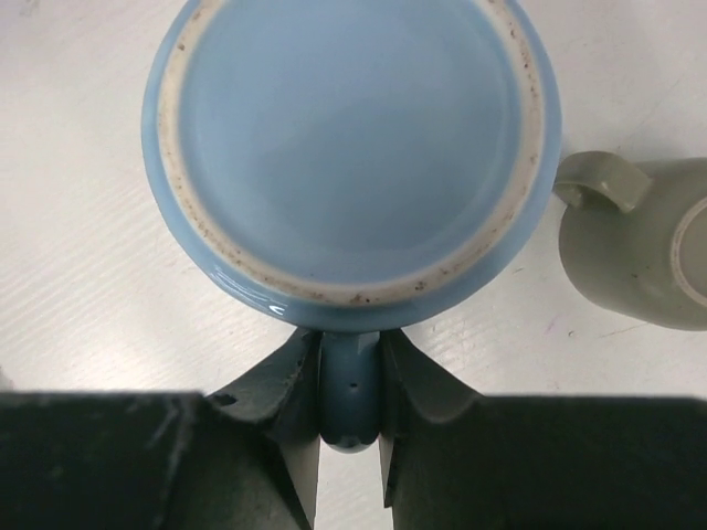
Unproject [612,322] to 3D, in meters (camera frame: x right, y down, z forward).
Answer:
(0.116, 0.025, 0.192)

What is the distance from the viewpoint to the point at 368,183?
101 millimetres

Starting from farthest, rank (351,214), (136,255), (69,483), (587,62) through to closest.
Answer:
(136,255) → (587,62) → (351,214) → (69,483)

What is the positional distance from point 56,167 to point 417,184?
18.3 cm

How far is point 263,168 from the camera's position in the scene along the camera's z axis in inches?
4.00

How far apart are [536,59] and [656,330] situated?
15.0 cm

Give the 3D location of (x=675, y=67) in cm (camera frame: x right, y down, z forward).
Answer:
(13.4, -8.4, 17.8)

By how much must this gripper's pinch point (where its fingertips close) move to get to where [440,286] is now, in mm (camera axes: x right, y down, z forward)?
(21, -13, -51)

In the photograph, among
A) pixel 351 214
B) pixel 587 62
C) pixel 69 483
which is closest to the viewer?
pixel 69 483

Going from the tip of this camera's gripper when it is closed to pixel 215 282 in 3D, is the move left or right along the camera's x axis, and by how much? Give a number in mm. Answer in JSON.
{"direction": "left", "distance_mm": 31}

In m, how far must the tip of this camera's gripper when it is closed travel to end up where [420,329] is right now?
0.06

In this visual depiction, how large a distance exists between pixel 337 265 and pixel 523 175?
0.05 m

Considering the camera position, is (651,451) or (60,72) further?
(60,72)

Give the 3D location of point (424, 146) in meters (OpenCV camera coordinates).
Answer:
(0.016, -0.029, 0.102)

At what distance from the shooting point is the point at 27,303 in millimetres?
207

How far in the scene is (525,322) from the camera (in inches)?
7.66

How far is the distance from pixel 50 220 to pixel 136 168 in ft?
0.16

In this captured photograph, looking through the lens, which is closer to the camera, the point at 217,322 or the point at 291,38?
the point at 291,38

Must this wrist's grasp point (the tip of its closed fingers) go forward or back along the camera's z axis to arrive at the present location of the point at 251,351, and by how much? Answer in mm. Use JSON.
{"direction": "forward", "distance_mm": 54}

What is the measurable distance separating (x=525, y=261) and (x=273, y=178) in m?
0.13

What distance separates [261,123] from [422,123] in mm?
38

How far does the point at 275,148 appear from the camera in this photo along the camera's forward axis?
10.2 centimetres

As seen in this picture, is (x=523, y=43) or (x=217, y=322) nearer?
(x=523, y=43)

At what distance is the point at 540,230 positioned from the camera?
0.621 ft

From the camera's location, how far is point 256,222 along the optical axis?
10.0 cm

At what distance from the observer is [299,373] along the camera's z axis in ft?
0.29

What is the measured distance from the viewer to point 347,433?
0.10m
